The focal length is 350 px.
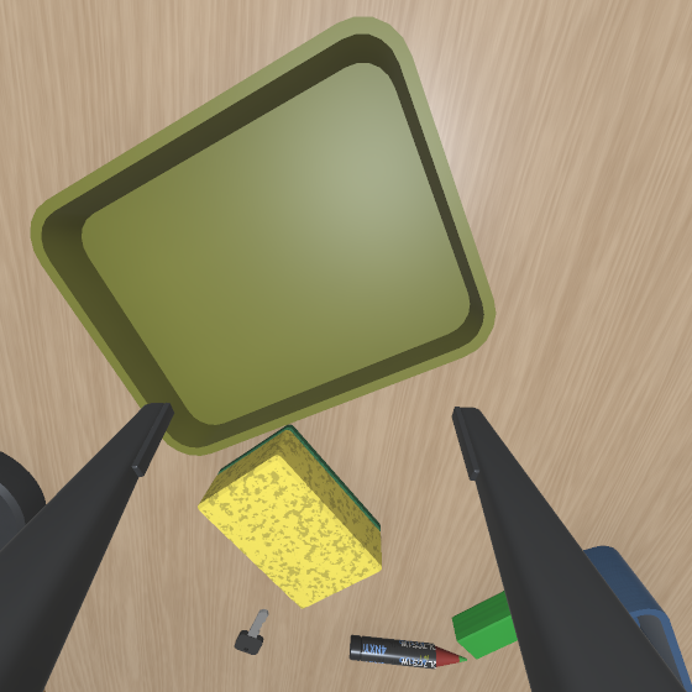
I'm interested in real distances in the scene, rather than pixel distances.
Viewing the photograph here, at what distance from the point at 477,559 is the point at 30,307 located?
0.342 m

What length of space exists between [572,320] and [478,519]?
147mm

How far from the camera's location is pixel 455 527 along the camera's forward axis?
0.246 metres

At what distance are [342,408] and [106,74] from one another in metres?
0.214

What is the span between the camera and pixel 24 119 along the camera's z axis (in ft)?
0.591

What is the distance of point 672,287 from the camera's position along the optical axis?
0.610ft

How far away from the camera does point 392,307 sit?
19.6 centimetres

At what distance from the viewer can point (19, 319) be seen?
8.52 inches

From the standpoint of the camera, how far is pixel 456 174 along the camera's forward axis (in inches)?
6.91

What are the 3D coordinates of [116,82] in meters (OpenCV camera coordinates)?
(-0.113, -0.130, 0.172)

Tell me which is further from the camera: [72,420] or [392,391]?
[72,420]

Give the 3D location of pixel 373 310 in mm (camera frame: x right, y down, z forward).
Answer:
(16, -20, 197)

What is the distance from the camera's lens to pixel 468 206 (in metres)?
0.180

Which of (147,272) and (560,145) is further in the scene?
(147,272)

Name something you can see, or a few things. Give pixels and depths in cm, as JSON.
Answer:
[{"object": "key", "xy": [252, 637], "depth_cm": 29.2}, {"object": "tray", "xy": [276, 245], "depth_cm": 18.9}, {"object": "sponge", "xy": [294, 518], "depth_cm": 20.6}, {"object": "block", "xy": [485, 627], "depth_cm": 25.1}, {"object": "marker", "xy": [400, 653], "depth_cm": 27.3}]

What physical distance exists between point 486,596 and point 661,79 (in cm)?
33.0

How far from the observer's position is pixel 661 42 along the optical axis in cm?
15.4
